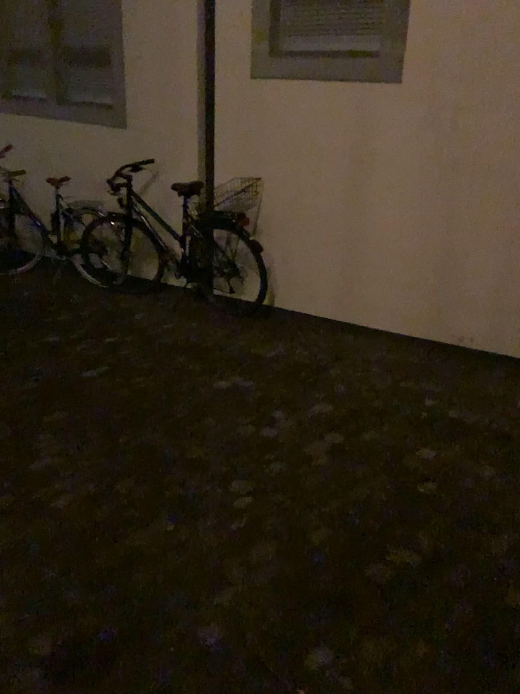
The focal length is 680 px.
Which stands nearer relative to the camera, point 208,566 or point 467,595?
point 467,595

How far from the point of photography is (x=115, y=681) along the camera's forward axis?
1.72 metres

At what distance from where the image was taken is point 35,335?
445 cm

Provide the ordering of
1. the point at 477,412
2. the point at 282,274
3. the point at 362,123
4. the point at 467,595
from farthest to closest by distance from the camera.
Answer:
the point at 282,274
the point at 362,123
the point at 477,412
the point at 467,595

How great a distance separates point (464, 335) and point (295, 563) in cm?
211

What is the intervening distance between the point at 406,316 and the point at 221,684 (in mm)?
2742

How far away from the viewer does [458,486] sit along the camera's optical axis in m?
2.60

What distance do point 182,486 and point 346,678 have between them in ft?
3.60

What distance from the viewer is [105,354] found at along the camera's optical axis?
4.08 m

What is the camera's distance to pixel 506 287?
3568 millimetres

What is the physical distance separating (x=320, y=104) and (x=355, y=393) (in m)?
1.79

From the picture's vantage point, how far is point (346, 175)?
13.3 ft

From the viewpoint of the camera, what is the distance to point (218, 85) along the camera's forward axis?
456 cm

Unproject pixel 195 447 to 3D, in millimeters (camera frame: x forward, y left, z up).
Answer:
(2949, 281, -438)

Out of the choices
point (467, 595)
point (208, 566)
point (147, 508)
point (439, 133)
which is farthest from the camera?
point (439, 133)

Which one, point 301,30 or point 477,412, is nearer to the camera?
point 477,412

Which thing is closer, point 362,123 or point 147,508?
point 147,508

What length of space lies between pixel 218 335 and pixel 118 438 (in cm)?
149

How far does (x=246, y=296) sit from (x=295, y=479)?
84.1 inches

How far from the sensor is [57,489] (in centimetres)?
262

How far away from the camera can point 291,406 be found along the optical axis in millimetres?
3341

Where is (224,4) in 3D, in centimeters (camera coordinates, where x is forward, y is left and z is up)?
(439, 23, 222)

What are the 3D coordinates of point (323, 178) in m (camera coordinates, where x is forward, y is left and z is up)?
(4.17, -0.39, 1.04)
